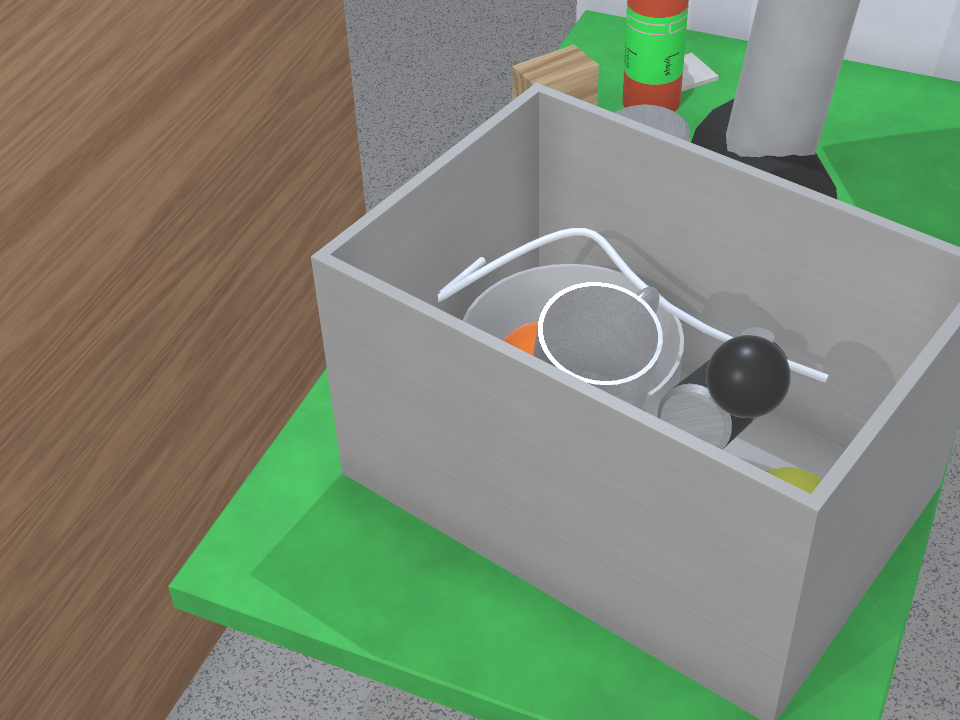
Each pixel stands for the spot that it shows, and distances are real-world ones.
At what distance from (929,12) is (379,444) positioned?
78.4 centimetres

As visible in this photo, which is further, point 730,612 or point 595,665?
point 595,665

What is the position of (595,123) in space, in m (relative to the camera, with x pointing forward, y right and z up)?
(1.074, 0.088, 0.180)

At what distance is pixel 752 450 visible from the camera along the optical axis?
3.636 ft

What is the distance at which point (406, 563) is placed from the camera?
3.417ft

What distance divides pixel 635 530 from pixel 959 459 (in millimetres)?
1349

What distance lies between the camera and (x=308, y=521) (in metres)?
1.073

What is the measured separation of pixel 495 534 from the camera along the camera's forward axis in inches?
39.96

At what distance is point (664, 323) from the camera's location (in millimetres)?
1104

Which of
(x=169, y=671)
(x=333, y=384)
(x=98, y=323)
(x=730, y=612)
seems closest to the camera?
(x=730, y=612)

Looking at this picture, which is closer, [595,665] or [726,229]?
[595,665]

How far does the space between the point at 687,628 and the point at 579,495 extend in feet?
0.376

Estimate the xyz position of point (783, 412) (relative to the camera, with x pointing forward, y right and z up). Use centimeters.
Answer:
(112.8, 24.2, -4.2)

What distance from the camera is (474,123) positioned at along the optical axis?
277.0 cm

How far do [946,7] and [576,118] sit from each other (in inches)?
21.87

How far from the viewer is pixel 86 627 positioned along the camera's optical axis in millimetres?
1580

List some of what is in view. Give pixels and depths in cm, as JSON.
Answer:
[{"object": "ball", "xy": [748, 376], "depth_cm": 89.3}]

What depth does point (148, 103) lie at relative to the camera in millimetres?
1427
